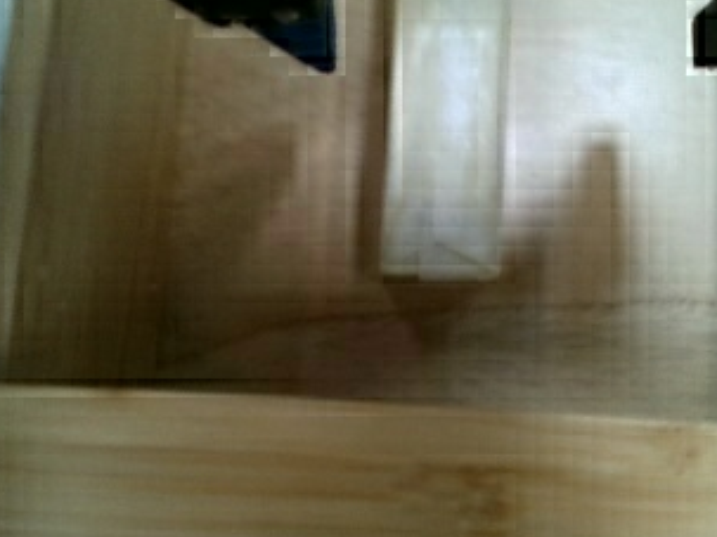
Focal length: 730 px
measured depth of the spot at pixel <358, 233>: 8.6 inches
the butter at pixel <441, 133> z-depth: 7.3 inches
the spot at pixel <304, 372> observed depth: 8.4 inches
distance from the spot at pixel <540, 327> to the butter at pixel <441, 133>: 2.6 inches
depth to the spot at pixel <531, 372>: 8.3 inches
